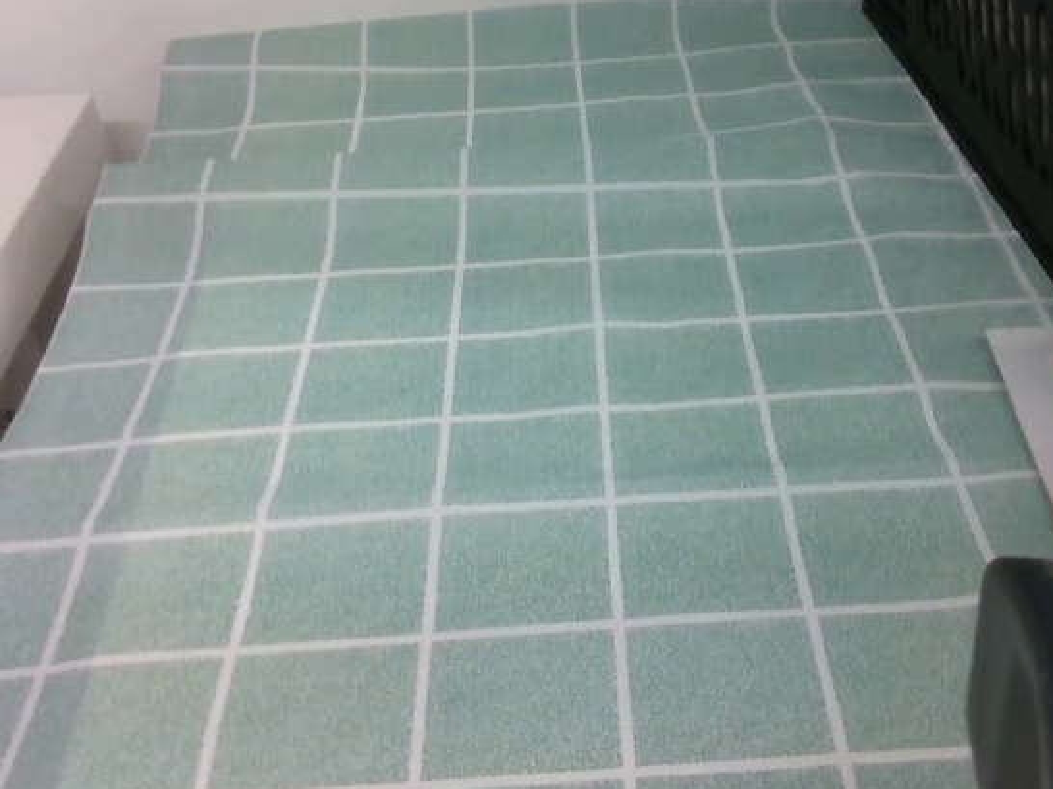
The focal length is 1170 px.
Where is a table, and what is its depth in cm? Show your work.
Pixel: (519, 450)
Edge pixels: (31, 395), (991, 386)
Apparent size = √((991 − 31)² + (395 − 386)²) = 960 px
Actual size ≈ 30.3 cm
Distance = focal length × actual size / apparent size = 1170 × 30.3 / 960 = 36.9 cm
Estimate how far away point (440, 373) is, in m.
0.38
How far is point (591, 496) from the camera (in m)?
0.34
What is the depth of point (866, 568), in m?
0.31
